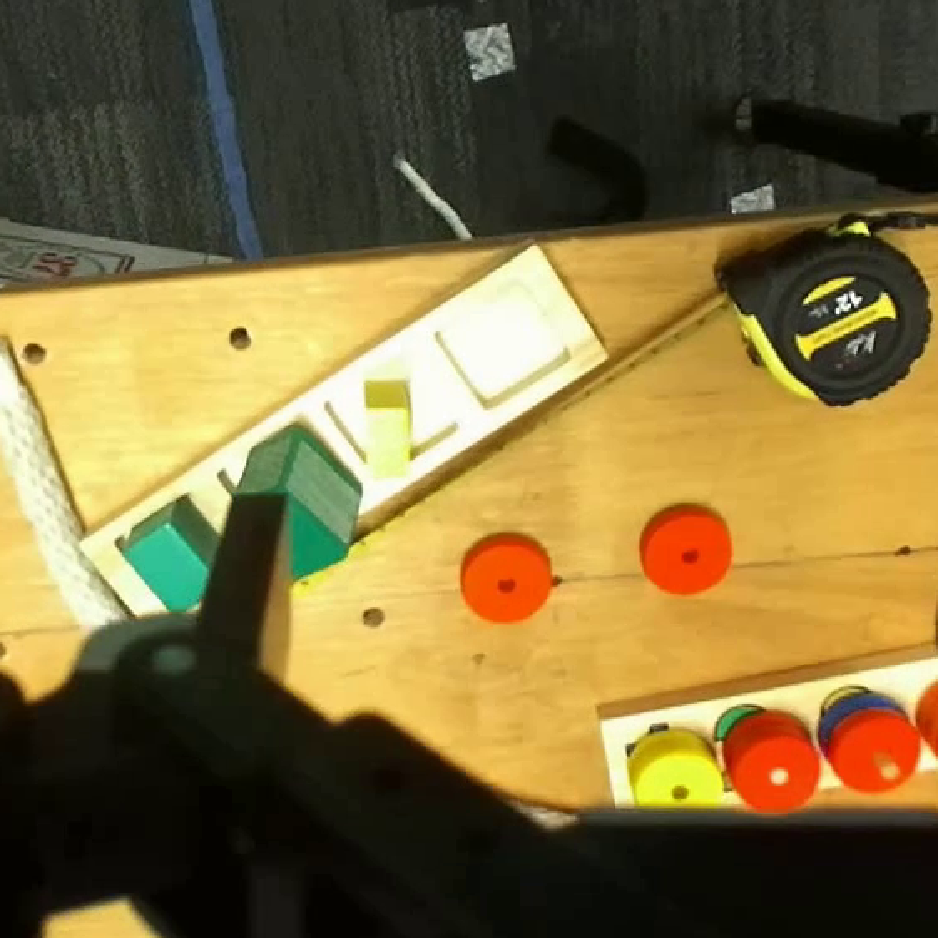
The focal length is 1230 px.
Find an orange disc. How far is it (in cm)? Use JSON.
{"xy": [688, 552], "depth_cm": 50.2}
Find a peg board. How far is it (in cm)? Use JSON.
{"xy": [500, 348], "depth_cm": 47.6}
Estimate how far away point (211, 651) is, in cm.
11.7
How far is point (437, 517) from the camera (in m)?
0.504
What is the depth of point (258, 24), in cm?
130.2
